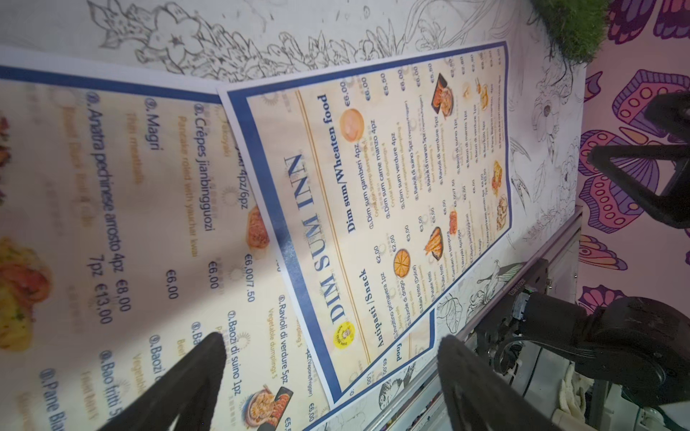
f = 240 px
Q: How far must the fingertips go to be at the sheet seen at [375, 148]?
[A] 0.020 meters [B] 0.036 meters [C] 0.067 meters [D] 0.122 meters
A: D
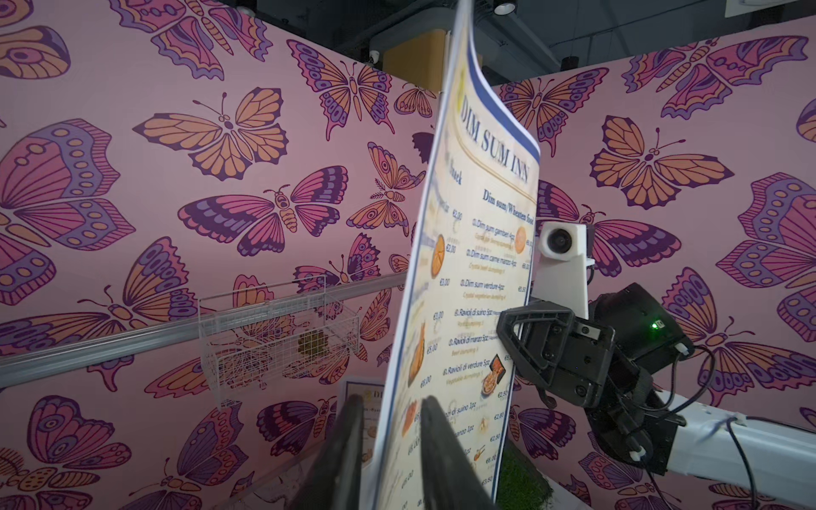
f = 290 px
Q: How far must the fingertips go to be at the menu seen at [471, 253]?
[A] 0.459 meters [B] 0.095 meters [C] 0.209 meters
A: B
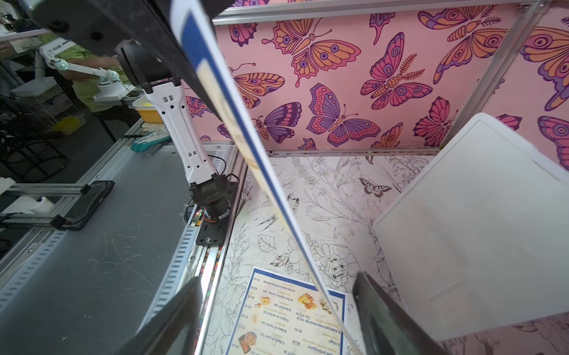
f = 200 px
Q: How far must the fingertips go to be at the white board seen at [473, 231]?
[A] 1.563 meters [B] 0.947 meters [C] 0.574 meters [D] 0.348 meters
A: D
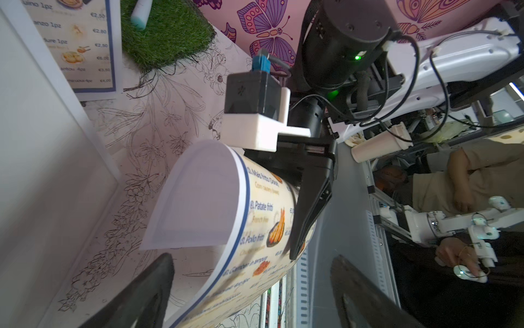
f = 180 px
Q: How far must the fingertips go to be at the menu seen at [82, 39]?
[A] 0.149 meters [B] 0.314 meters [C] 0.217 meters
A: B
